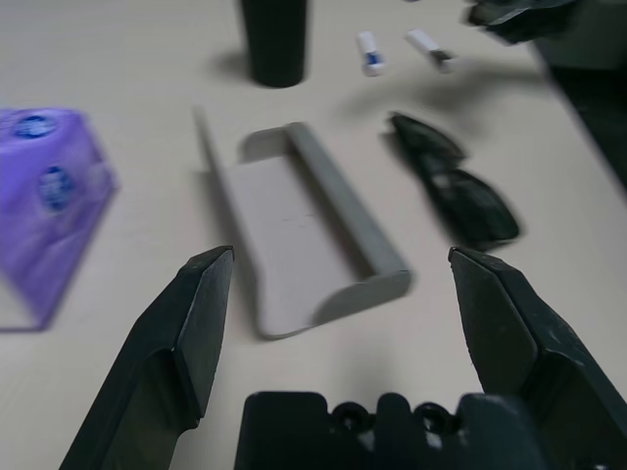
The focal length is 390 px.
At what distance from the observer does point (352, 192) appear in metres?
0.24

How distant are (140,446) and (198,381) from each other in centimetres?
1.9

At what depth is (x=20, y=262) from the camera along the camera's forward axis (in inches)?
7.06

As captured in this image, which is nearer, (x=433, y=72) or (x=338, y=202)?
(x=338, y=202)

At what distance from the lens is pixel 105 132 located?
331 millimetres

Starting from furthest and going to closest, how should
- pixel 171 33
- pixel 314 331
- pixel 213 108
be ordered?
1. pixel 171 33
2. pixel 213 108
3. pixel 314 331

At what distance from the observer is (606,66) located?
2055 millimetres

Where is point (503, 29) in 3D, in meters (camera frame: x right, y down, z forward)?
(0.119, -0.131, 0.243)

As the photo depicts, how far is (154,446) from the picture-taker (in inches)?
2.88

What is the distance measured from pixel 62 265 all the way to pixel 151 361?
0.17m

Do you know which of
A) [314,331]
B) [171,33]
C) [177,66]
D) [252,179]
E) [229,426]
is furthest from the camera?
[171,33]

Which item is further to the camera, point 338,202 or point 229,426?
point 338,202

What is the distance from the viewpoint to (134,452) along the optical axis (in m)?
0.07

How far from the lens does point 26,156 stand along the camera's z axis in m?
0.20

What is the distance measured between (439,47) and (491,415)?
483mm

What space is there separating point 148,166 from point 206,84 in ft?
0.46

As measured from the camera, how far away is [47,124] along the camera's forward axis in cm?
22.0

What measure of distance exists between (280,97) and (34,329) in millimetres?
276

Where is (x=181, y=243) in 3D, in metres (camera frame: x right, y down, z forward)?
(-0.083, 0.005, 0.241)

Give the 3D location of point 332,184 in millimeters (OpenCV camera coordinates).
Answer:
(11, -32, 240)

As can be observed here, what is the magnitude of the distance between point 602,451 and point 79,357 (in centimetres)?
20.7

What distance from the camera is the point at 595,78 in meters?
2.12

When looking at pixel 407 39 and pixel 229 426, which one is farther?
pixel 407 39
